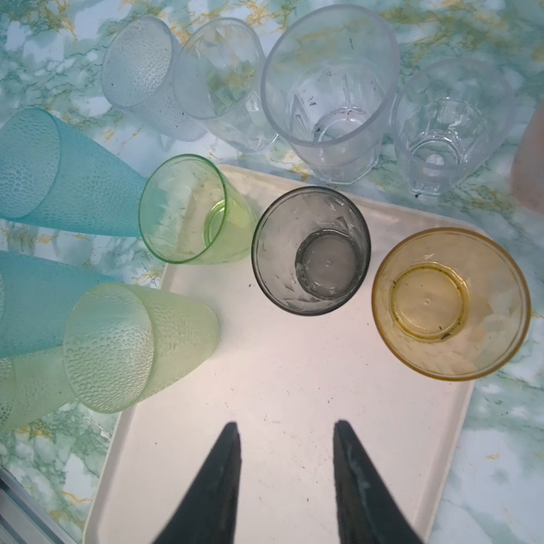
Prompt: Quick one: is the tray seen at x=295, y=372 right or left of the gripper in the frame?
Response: right

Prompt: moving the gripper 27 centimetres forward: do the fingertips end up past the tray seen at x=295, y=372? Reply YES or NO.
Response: YES

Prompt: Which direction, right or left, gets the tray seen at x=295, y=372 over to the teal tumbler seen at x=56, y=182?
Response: left

